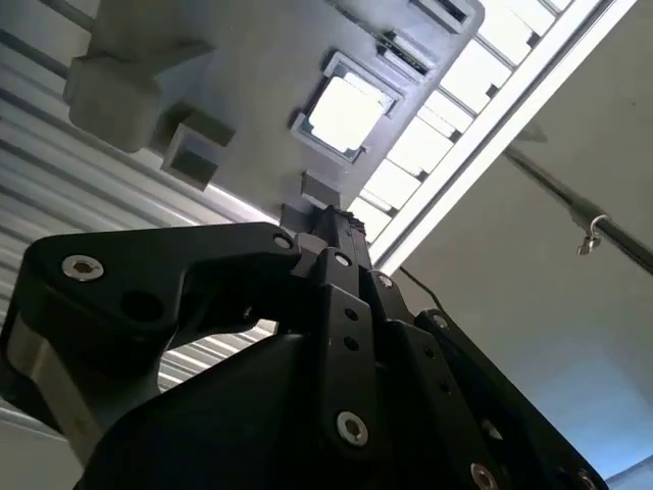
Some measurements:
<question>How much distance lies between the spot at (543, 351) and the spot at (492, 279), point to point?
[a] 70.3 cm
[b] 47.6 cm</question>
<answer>b</answer>
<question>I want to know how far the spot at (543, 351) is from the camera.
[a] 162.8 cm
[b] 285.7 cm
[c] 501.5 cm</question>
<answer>a</answer>
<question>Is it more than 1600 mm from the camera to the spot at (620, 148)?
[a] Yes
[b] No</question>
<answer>b</answer>
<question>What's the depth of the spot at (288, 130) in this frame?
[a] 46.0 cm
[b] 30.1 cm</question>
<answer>b</answer>
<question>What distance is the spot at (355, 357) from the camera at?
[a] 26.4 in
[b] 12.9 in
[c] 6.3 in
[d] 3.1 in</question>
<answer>d</answer>
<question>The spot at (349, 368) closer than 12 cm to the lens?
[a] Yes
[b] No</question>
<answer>a</answer>
